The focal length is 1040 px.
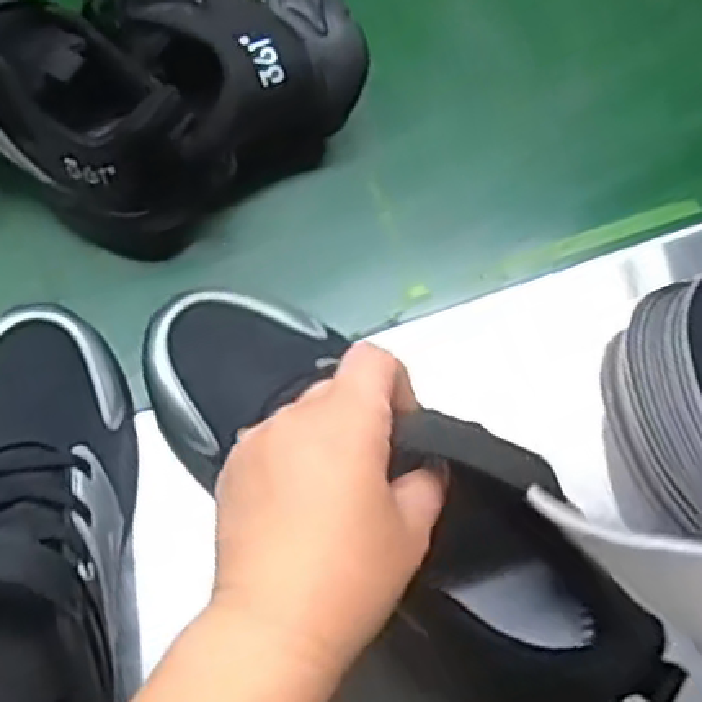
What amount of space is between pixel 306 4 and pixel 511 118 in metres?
0.146

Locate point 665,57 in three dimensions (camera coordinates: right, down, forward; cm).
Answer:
(18.8, -17.7, 63.2)

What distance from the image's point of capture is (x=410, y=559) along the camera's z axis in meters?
0.339

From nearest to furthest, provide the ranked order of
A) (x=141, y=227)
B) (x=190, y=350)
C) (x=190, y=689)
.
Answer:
1. (x=190, y=689)
2. (x=190, y=350)
3. (x=141, y=227)

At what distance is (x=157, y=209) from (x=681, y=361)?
258mm

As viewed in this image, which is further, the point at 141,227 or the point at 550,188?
the point at 550,188

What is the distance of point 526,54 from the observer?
0.617 meters

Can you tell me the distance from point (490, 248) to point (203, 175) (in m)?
0.166

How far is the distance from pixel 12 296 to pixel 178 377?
0.437 ft

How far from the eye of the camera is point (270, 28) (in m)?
0.514

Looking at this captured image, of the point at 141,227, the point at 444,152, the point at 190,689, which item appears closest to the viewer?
the point at 190,689

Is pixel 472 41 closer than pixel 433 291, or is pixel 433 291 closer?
pixel 433 291

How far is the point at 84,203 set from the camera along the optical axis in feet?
1.673

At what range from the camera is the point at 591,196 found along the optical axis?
596mm

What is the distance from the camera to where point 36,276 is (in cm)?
54.1

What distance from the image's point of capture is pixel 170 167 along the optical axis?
50.3 cm

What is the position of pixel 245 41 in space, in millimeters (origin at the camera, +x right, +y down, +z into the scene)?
(-53, -156, 508)

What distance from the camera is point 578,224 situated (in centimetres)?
58.9

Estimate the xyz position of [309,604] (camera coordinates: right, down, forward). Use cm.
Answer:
(-1.3, 7.4, 31.7)

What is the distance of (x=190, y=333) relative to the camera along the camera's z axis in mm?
467

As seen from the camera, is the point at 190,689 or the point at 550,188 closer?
the point at 190,689

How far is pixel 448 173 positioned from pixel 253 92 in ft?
0.423

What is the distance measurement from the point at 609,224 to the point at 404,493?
0.290 metres
